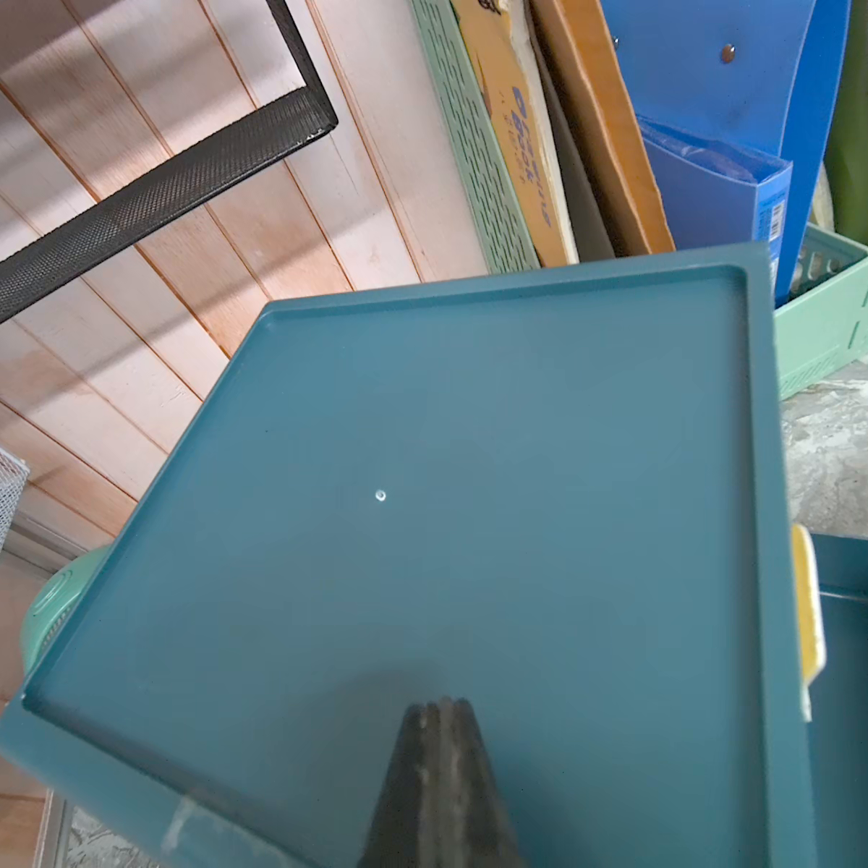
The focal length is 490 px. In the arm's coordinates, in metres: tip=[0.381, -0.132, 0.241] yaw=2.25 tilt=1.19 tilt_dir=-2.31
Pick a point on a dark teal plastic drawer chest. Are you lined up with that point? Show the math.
Dark teal plastic drawer chest: at (432, 490)
Where the gripper would land if it went straight down: (451, 727)
Offset right in the picture ≈ -0.004 m
Offset up in the picture ≈ 0.057 m
Picture right, in the arm's axes = (cos(yaw), sin(yaw)) = (cos(2.25), sin(2.25)) = (-0.628, 0.778)
Picture up, in the arm's axes = (-sin(yaw), cos(yaw)) = (-0.778, -0.628)
Move = offset right × picture right + offset up × picture up = -0.004 × (-0.628, 0.778) + 0.057 × (-0.778, -0.628) = (-0.042, -0.039) m
Goal = tip + move = (0.381, -0.132) + (-0.042, -0.039) = (0.339, -0.171) m
Length of the move = √((-0.042)² + (-0.039)²) = 0.057 m
Lined up (within 0.02 m)? 0.057 ≥ 0.02, so no
